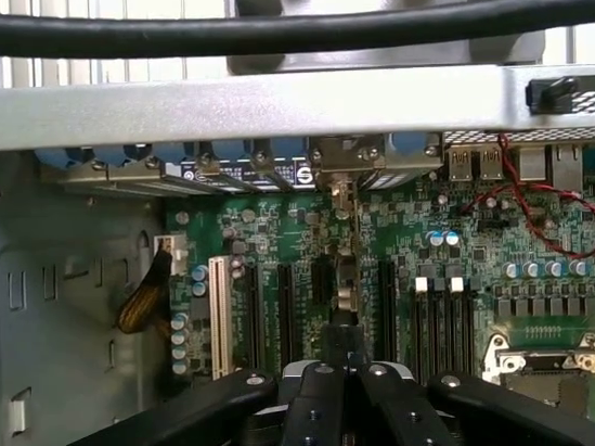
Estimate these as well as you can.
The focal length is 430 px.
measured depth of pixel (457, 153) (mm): 242
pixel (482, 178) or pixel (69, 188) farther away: pixel (482, 178)
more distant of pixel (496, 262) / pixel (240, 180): pixel (496, 262)
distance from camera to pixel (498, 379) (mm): 255
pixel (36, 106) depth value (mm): 116
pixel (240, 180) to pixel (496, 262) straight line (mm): 166
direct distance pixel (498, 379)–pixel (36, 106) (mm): 270
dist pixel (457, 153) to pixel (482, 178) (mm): 21
